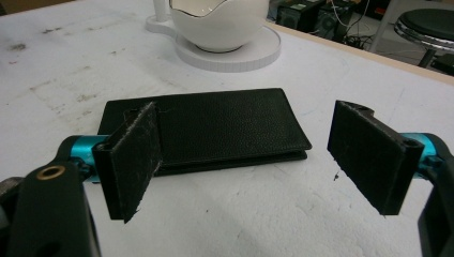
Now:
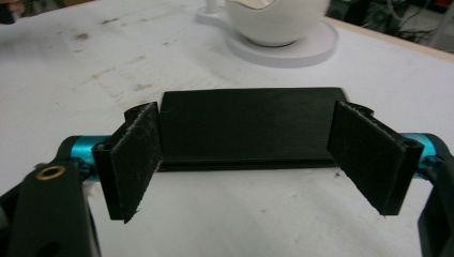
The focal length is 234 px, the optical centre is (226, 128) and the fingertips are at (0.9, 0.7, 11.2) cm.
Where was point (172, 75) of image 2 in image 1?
[120, 84]
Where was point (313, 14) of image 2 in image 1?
[254, 20]
